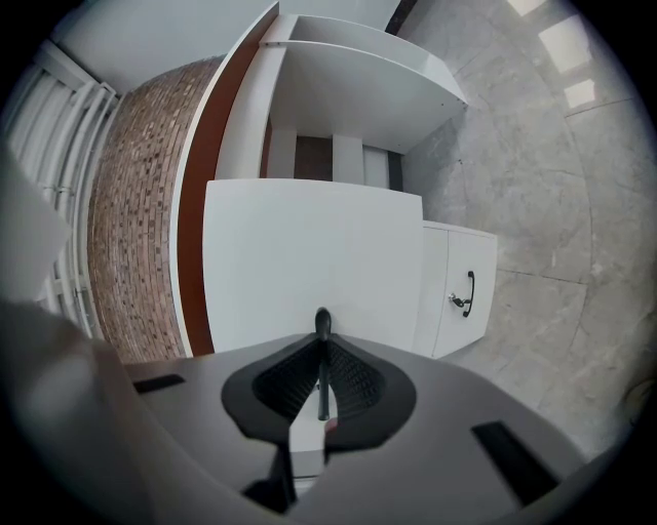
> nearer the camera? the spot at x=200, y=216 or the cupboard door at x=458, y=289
the spot at x=200, y=216
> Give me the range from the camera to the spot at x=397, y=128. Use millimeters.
558 millimeters
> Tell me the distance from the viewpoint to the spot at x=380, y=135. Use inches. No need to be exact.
25 inches
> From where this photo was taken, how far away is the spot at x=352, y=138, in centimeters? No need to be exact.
66 centimeters
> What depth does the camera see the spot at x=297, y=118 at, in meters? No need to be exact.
0.53 meters
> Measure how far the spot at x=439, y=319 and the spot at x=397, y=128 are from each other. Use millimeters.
789 millimeters
